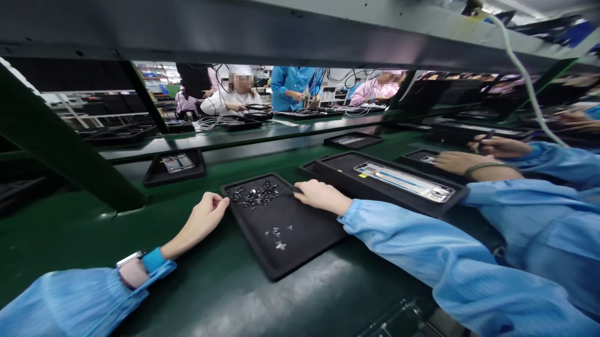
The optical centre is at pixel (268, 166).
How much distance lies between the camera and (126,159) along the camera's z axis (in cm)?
49.5

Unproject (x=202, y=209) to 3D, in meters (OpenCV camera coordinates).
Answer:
(-0.109, 0.095, 0.242)

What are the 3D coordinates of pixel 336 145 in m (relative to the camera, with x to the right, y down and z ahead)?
(0.286, -0.116, 0.614)

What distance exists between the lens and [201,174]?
16.61 inches

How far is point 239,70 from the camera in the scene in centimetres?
97.5

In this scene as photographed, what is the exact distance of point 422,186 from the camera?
0.911 feet

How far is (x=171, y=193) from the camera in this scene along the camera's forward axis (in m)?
0.340

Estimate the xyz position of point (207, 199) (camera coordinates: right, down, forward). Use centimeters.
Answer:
(-11.0, 7.8, 26.5)

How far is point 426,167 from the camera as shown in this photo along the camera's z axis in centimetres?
42.0

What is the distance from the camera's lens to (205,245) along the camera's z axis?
0.797 ft

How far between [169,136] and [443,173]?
3.547 feet

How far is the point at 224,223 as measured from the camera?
0.279m

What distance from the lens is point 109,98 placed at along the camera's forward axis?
1.526m
